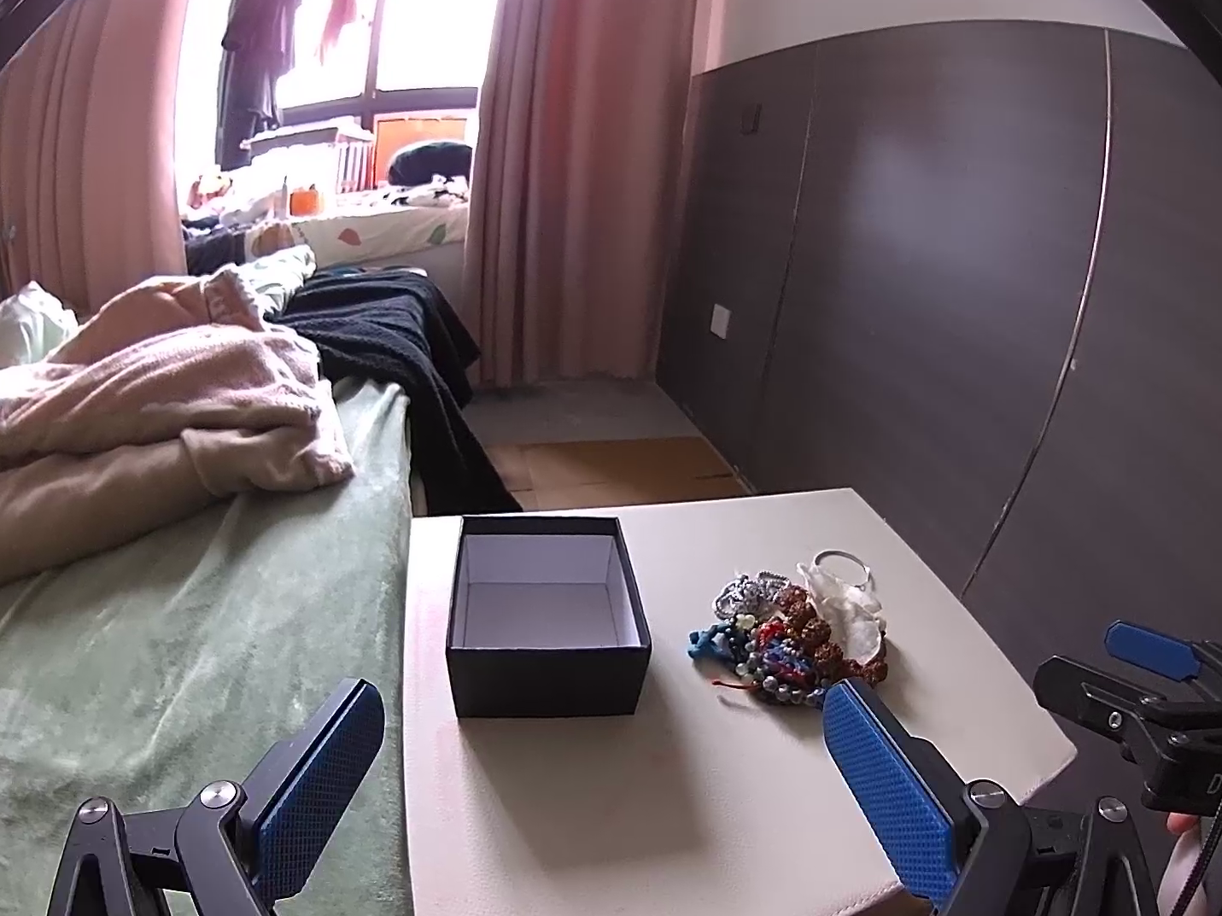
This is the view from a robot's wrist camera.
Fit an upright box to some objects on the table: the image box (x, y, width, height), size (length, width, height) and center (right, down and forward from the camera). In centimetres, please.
1. black open box: [446, 515, 206, 202]; [11.8, 11.0, 5.8]; [-4.1, 9.0, 29.6] cm

